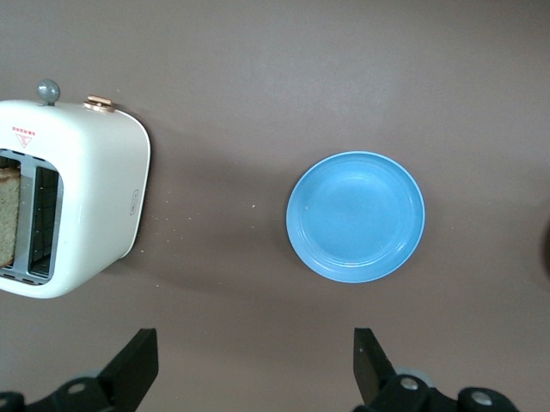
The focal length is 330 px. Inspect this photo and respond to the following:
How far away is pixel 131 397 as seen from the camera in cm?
12.5

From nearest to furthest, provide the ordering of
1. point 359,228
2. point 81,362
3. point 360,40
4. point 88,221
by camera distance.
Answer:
point 88,221
point 360,40
point 359,228
point 81,362

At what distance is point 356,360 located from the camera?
145mm

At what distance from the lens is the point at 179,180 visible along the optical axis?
1.666ft

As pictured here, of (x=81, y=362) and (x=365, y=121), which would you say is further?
(x=81, y=362)

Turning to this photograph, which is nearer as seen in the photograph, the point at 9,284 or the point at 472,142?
the point at 9,284

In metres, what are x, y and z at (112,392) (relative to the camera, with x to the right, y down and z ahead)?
(-0.056, 0.062, 0.112)

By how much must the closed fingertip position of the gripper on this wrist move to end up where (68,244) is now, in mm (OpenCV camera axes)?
(-222, -24, 202)

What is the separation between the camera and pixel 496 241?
50.5cm

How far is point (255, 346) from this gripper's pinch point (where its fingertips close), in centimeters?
44.3

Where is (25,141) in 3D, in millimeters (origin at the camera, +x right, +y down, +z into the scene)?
(-259, -70, 338)

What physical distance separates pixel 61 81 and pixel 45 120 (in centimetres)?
19.2

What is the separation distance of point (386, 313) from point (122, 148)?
0.465 m

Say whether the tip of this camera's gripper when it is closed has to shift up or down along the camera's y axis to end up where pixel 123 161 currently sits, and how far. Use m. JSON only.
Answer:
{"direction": "up", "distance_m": 0.123}

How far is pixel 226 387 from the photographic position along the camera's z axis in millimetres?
595

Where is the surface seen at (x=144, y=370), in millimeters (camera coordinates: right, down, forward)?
(-55, 66, 136)

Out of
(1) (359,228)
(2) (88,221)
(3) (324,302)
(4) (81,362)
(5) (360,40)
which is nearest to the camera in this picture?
(2) (88,221)

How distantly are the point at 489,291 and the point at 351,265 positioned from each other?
22.6cm

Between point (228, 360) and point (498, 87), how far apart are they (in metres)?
0.596

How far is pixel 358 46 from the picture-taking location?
45.1cm

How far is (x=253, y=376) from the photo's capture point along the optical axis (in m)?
0.587

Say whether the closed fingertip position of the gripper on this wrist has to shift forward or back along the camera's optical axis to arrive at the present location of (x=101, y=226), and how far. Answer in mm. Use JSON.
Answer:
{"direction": "forward", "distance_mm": 239}

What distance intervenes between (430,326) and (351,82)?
1.334 feet

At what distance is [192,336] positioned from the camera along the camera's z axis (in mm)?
573

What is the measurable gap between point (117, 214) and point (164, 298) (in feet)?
0.625

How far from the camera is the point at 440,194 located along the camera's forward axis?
49.2 centimetres
